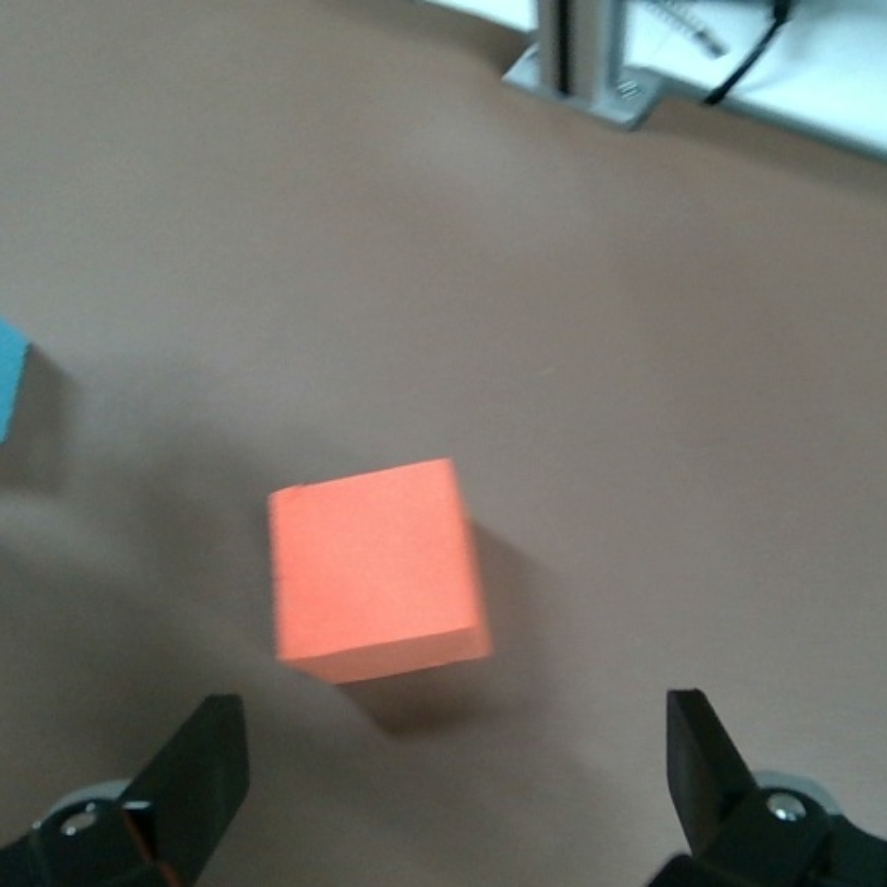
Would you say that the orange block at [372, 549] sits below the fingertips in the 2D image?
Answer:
No
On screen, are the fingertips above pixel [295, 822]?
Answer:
Yes
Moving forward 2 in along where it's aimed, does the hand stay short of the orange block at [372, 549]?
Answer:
Yes
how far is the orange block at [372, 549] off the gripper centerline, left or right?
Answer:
0.032 m to the left
